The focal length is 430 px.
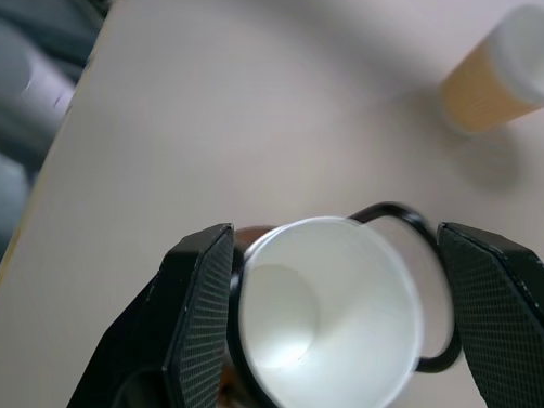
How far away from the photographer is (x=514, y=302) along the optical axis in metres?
0.068

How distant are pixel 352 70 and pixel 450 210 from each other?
5.04 inches

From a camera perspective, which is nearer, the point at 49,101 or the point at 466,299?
the point at 466,299

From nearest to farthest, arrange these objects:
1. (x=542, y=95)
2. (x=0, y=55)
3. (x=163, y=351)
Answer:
(x=163, y=351) < (x=542, y=95) < (x=0, y=55)

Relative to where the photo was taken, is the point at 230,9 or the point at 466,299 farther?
the point at 230,9

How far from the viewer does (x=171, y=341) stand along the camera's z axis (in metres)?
0.064

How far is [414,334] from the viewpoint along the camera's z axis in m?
0.168

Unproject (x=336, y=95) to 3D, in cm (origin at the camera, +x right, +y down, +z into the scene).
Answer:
(4.7, -8.0, 30.8)

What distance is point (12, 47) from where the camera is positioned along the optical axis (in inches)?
14.61

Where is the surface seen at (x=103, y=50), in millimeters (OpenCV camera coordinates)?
(-106, -97, 268)

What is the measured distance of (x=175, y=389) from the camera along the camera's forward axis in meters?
0.063

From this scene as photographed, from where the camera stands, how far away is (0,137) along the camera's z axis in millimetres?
396

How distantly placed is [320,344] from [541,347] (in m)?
0.175

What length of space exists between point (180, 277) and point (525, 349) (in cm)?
5.7

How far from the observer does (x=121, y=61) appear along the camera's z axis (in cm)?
27.0

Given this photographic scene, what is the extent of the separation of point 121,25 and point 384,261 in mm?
223

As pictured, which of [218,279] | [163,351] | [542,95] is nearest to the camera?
[163,351]

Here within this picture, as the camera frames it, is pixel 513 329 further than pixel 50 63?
No

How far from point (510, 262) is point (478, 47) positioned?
0.867 ft

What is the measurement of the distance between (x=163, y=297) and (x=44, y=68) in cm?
40.7

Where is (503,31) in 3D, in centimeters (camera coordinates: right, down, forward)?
(15.4, -11.5, 26.9)

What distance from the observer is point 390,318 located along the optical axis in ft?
0.600

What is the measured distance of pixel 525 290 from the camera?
0.222ft
